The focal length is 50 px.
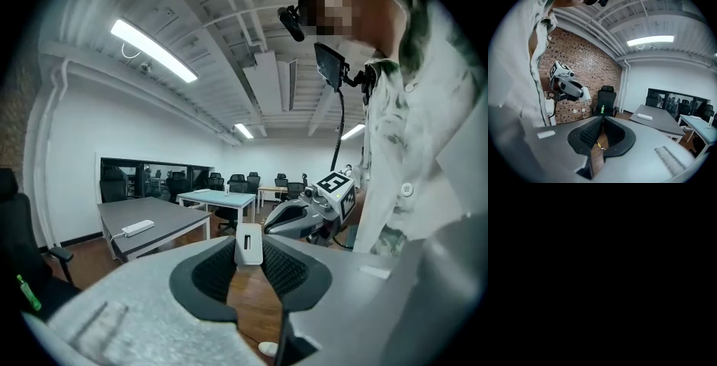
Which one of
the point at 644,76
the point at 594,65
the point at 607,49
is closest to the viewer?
the point at 594,65

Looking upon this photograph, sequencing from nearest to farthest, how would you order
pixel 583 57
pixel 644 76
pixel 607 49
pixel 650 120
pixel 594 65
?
pixel 650 120
pixel 583 57
pixel 594 65
pixel 607 49
pixel 644 76

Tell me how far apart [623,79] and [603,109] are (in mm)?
1926

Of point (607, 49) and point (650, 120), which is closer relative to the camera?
point (650, 120)

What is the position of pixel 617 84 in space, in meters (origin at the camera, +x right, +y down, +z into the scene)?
(0.717, -0.250, 2.541)

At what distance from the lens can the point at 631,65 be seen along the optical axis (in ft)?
7.52

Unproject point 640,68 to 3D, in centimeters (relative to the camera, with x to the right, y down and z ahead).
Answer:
(166.1, -93.6, 200.8)

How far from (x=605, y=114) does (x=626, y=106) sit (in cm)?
154.4

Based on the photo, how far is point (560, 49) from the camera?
30.77 inches

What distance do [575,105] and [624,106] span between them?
83.22 inches

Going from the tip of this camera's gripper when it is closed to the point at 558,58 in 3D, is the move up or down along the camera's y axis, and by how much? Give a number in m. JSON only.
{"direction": "up", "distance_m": 0.695}

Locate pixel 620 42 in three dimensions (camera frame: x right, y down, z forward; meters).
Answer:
(0.648, -1.779, 1.574)

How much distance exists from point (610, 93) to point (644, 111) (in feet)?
2.90

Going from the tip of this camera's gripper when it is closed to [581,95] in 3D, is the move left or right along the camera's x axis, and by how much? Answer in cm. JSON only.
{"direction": "left", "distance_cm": 5.1}

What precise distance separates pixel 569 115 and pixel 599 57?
184.5cm

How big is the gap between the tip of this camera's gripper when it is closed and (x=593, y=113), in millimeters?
1194

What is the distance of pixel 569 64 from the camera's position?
989 mm

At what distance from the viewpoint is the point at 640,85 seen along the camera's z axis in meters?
2.01

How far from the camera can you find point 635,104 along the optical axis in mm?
2076

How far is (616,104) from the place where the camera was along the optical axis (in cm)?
272.5

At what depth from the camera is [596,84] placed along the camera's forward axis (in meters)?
1.61

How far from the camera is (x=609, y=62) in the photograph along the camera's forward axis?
6.139 ft

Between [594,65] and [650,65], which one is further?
[650,65]

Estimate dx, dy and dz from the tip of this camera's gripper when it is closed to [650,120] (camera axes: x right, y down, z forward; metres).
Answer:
(0.647, 0.358, 0.432)

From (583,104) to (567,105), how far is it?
16.88 inches

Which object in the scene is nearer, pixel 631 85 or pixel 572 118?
pixel 572 118

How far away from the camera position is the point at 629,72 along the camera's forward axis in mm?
2254
